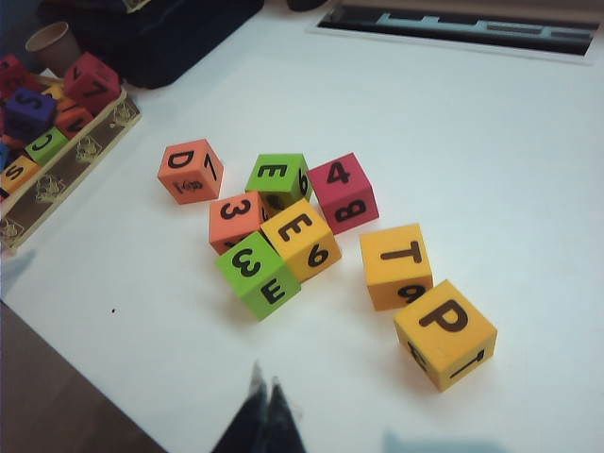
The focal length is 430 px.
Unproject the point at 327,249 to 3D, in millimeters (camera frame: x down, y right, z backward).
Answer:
(22, 18, -391)

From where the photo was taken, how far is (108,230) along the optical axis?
52.7cm

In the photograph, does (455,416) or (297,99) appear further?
(297,99)

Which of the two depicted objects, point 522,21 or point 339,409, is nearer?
point 339,409

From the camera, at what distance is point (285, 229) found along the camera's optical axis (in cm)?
38.9

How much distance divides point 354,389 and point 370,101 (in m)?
0.347

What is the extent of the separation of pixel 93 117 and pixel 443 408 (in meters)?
0.586

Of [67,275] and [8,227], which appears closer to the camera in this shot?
[67,275]

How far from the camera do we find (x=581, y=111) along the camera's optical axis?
0.438 meters

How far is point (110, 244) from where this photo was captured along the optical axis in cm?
51.2

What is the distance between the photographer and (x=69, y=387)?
1350 millimetres

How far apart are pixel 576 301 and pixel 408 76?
33.3cm

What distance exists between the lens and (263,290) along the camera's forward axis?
373 mm

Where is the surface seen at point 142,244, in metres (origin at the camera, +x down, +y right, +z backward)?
(0.023, -0.191, -0.497)

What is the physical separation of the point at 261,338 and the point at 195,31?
0.519 m

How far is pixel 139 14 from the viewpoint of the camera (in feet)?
2.153

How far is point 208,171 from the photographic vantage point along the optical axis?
49.2 cm

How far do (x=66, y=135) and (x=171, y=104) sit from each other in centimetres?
15.3

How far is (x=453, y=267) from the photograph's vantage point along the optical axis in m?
0.377

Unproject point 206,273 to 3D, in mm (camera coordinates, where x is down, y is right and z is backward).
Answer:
(50, -106, -449)

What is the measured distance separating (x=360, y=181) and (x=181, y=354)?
0.760ft

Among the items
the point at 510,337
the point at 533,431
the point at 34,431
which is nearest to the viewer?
the point at 533,431

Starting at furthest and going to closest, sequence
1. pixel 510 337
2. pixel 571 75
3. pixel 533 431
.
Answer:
pixel 571 75 > pixel 510 337 > pixel 533 431
